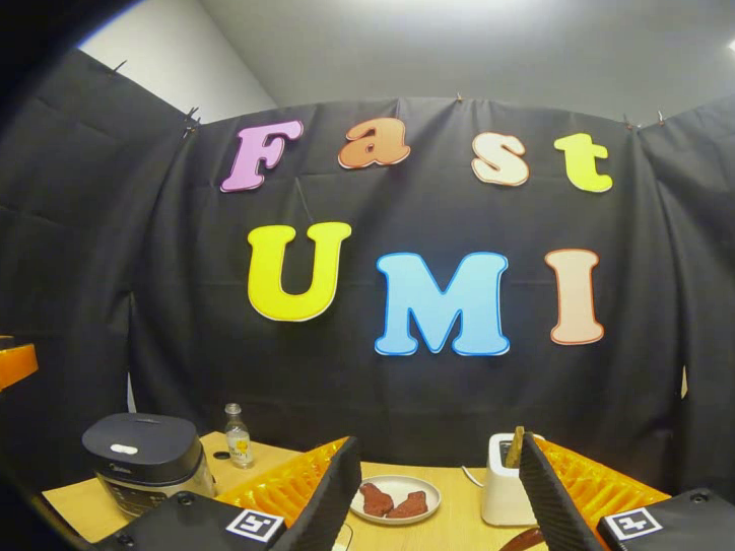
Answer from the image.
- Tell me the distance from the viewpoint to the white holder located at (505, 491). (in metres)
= 0.395
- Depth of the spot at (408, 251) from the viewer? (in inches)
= 36.6
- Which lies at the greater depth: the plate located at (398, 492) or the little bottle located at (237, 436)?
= little bottle
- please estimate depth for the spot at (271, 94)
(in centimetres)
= 295.5
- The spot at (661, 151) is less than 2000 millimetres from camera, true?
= Yes.
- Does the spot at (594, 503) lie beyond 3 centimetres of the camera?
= Yes.
